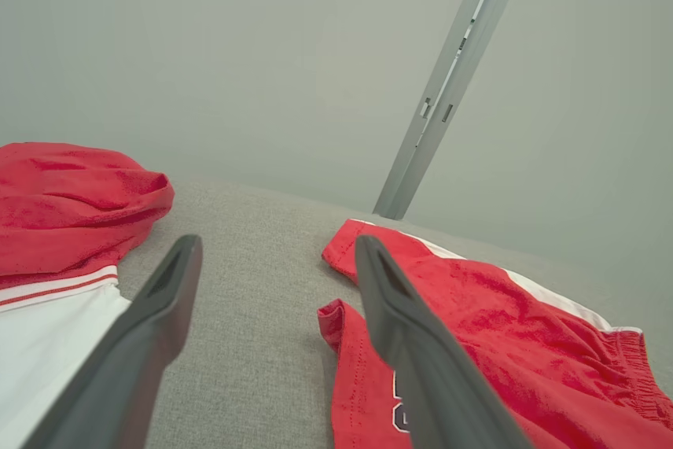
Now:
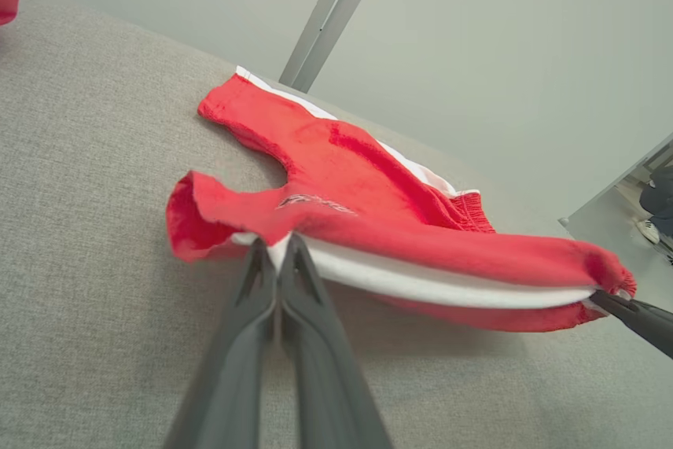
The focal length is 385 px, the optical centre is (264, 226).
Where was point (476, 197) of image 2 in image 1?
[635, 337]
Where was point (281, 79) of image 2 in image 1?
[378, 204]
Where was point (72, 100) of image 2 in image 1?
[215, 274]
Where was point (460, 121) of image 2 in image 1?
[579, 223]
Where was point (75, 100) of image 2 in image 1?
[218, 274]
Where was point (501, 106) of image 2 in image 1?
[625, 202]
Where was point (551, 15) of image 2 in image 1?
[659, 107]
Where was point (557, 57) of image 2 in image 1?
out of view
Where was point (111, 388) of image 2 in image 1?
out of view
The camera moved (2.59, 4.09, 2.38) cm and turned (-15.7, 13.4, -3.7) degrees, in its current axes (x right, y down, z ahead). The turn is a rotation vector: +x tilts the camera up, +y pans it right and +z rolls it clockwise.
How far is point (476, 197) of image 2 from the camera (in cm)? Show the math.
In image 1: (635, 337)
Lens distortion: too large to triangulate
Depth by eye ≈ 39.9 cm
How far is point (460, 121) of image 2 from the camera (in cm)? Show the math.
In image 1: (579, 223)
Lens distortion: too large to triangulate
Depth by eye ≈ 93.8 cm
